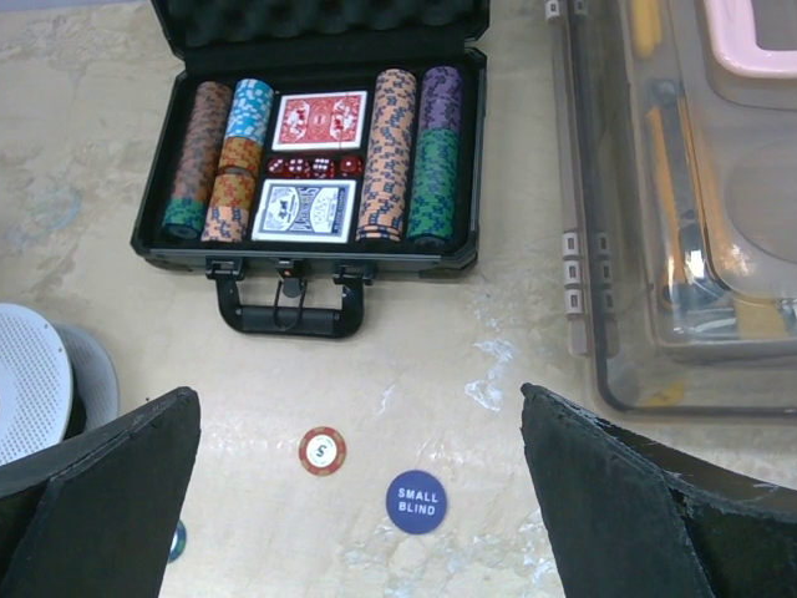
<question>Please give distance of the briefcase at (306, 261) from the disc at (26, 361). Reply in plain English.</question>
<answer>As the crow flies, the briefcase to the disc is 10.3 inches.</answer>
<question>Planning a pinch grasp: is the card decks narrower than the 2 inches finger gap?</question>
<answer>No</answer>
<question>Quick one: the toolbox or the disc, which is farther out from the camera? Reply in plain English.</question>
<answer>In this photo, of the disc and the toolbox, the more distant one is the disc.</answer>
<question>will need to grip the poker chips, how wide is it
Reply in plain English.</question>
<answer>The poker chips have a width of 1.6 inches.</answer>
